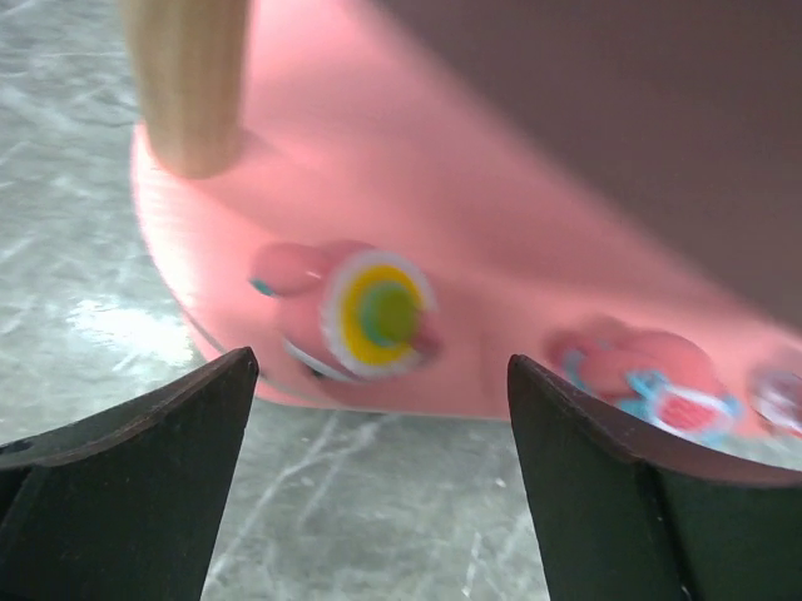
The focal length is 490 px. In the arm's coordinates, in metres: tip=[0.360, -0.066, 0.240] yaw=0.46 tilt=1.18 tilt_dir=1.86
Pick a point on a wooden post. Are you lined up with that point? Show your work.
Wooden post: at (184, 43)
Going straight down, the gripper lands at: (379, 361)
Error right in the image ~ -0.062 m
Error up in the image ~ 0.064 m
Image right, in the arm's axes = (cos(yaw), sin(yaw)) = (cos(0.46), sin(0.46)) = (0.896, 0.444)
Image up, in the arm's axes = (-sin(yaw), cos(yaw)) = (-0.444, 0.896)
Move = error right * image right + error up * image up = -0.062 * (0.896, 0.444) + 0.064 * (-0.444, 0.896) = (-0.084, 0.030) m
New position = tip + move = (0.360, -0.066) + (-0.084, 0.030) = (0.276, -0.036) m
Distance to move = sqrt((-0.084)**2 + 0.030**2) = 0.089 m
Lined up (within 0.02 m)? 0.089 >= 0.02, so no
